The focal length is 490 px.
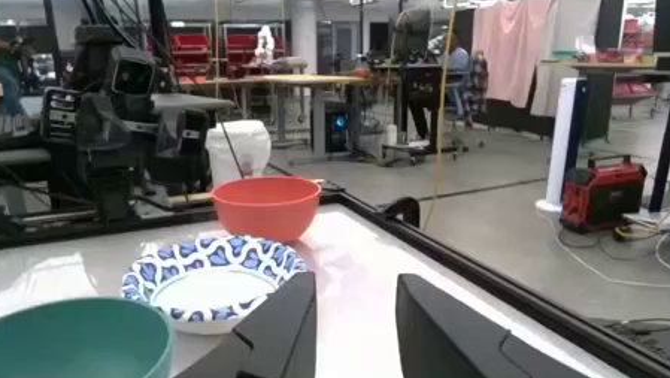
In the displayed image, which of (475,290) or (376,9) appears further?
(376,9)

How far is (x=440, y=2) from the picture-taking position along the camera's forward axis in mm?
5739

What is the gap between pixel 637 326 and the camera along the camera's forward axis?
40.54 inches

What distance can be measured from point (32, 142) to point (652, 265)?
3.172 m

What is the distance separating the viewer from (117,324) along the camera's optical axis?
34.6 centimetres

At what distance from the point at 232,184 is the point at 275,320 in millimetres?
700

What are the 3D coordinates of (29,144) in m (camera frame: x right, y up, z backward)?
(-0.705, 0.104, -1.075)

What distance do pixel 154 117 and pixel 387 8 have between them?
558.4cm

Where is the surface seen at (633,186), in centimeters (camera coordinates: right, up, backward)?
(210.6, 1.7, -354.1)

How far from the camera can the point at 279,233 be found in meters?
0.655

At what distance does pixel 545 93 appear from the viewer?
534.7cm

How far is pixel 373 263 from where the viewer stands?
2.015ft

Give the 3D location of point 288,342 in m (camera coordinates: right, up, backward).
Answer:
(-0.007, -0.023, -0.070)

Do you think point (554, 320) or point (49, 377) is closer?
point (49, 377)

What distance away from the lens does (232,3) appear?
532.2cm

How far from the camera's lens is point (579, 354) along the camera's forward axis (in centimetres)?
43.0

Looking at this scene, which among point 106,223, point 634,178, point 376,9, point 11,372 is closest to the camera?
point 11,372

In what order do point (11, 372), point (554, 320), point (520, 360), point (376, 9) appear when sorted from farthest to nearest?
point (376, 9)
point (554, 320)
point (11, 372)
point (520, 360)

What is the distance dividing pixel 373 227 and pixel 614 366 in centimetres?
39.1

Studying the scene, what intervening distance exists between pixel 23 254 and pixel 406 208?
55.2 cm

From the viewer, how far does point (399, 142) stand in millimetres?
5421

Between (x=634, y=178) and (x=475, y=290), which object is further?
(x=634, y=178)

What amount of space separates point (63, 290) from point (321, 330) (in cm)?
28.2
